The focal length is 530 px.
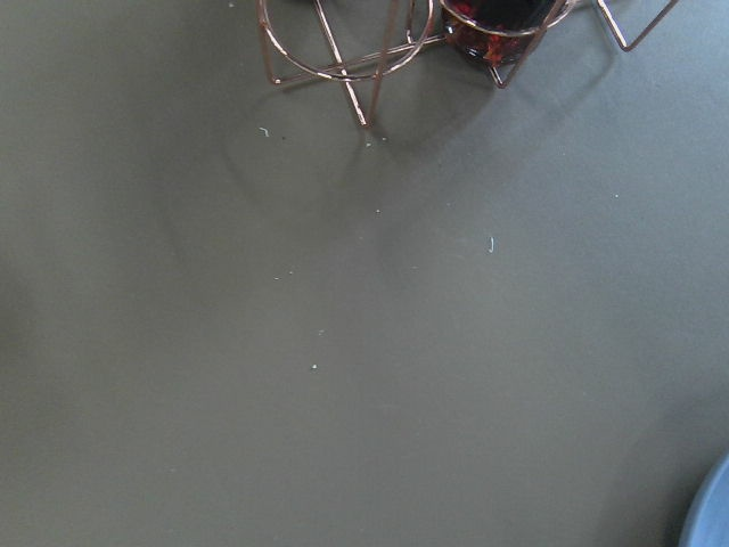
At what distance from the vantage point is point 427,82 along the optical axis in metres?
0.33

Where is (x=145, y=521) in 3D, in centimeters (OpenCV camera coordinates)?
(-11.1, 12.3, 26.6)

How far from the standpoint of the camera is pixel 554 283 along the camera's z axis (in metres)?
0.31

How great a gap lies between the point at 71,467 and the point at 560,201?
307 millimetres

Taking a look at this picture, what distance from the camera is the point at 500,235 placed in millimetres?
311

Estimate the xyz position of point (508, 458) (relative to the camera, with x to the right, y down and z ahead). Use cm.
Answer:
(7.8, 9.8, 28.7)

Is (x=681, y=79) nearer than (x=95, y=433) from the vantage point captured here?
No

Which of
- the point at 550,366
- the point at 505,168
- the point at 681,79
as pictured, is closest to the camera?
the point at 550,366

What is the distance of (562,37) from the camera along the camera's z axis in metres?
0.34

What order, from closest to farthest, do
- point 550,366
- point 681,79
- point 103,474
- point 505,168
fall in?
point 103,474 < point 550,366 < point 505,168 < point 681,79

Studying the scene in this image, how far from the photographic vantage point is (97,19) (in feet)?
1.04

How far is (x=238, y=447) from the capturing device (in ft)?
0.91

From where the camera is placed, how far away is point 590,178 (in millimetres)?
323

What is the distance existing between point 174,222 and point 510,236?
0.19 m

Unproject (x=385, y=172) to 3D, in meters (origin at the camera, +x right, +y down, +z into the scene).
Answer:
(0.012, -0.061, 0.313)

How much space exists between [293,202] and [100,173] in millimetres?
109

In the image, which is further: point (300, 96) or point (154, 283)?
point (300, 96)

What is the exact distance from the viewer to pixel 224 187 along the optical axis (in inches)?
11.95

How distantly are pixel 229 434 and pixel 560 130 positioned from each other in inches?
10.37

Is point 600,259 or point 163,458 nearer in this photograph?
point 163,458

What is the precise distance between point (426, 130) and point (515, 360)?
145 millimetres

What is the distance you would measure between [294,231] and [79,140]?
13.4cm

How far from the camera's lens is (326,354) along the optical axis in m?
0.29
